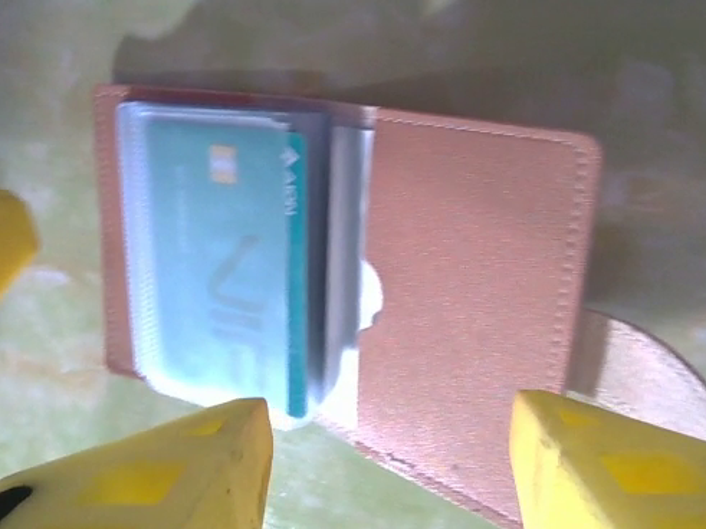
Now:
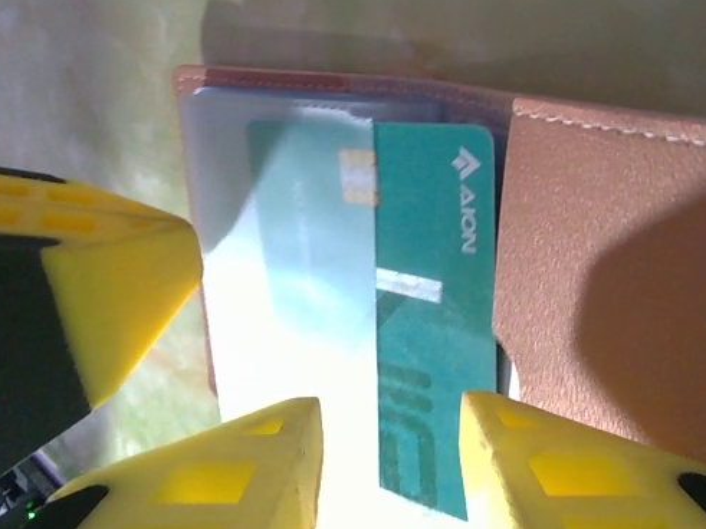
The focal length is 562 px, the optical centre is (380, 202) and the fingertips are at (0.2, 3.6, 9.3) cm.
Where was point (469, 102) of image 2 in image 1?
[345, 113]
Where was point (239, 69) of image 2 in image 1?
[160, 88]
